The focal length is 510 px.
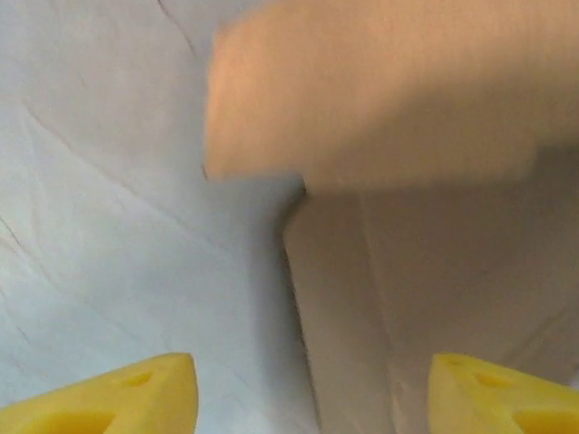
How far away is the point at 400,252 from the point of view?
0.254 metres

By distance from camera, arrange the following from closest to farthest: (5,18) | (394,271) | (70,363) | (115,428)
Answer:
(115,428)
(5,18)
(70,363)
(394,271)

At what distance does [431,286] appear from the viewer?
277mm

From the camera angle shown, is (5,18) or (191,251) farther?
(191,251)

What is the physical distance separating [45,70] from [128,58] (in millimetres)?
24

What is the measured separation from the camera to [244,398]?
208mm

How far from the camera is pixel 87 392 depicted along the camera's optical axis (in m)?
0.077

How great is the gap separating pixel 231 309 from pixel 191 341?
0.062ft

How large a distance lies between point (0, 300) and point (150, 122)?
67mm

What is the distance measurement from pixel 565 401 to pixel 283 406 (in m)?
0.166

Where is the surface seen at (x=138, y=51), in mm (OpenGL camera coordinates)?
(-47, 52, -157)

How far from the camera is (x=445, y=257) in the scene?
0.281 metres

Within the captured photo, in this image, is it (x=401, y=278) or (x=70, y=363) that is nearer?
(x=70, y=363)

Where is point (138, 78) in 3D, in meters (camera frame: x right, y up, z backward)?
(-0.047, 0.044, -0.159)

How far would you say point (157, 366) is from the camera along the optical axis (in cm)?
8.4

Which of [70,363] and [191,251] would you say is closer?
[70,363]

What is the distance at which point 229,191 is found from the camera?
187 millimetres

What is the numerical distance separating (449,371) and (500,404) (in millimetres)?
11

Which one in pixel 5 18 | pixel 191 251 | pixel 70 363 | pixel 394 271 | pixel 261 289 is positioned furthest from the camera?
pixel 394 271

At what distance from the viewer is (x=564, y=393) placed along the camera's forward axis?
0.073m

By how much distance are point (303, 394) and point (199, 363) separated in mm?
59

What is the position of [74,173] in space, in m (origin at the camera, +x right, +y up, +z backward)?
(-0.064, 0.013, -0.152)

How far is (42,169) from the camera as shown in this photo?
0.146 meters
